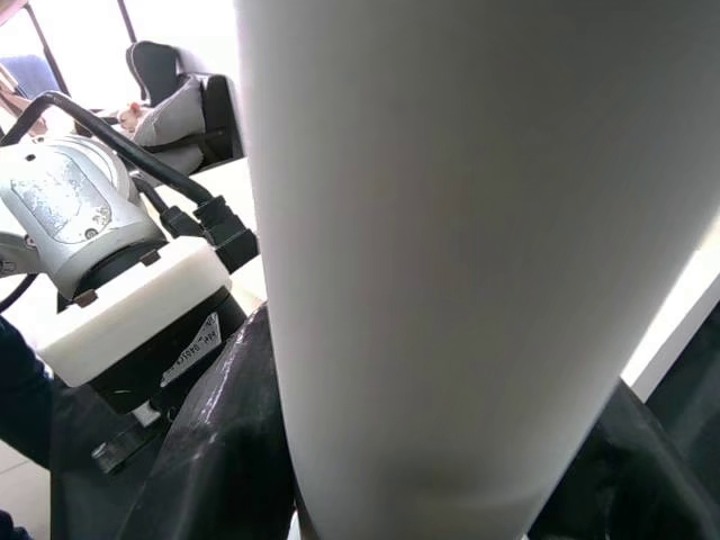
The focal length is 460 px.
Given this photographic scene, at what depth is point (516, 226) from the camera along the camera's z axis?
4.7 cm

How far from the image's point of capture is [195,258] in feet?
0.413

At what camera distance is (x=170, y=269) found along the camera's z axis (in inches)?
4.80

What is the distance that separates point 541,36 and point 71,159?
0.203 metres

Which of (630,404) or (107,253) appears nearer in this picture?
(630,404)

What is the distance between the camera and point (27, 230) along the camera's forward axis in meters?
0.176

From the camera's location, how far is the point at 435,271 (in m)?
0.050

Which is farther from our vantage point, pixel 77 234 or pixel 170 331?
pixel 77 234

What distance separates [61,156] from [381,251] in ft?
0.625

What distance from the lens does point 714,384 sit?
0.253 m

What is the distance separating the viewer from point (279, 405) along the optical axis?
61mm

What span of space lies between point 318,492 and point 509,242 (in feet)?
0.137

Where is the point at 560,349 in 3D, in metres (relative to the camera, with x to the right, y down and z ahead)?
(0.025, 0.011, 0.055)

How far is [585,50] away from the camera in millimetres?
40

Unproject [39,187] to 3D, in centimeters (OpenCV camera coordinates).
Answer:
(-12.6, -3.0, 17.8)

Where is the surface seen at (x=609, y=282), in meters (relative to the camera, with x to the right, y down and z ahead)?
(0.028, 0.002, 0.051)

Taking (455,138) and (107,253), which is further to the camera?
(107,253)

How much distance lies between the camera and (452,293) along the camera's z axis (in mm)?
51

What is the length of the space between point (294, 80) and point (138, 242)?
0.156 metres

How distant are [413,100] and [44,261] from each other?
0.184m

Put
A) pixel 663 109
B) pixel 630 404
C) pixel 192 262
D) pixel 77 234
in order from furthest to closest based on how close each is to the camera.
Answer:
1. pixel 77 234
2. pixel 192 262
3. pixel 630 404
4. pixel 663 109

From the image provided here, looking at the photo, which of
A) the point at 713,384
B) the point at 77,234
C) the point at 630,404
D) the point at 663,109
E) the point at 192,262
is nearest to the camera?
the point at 663,109

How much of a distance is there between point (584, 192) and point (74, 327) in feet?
0.387
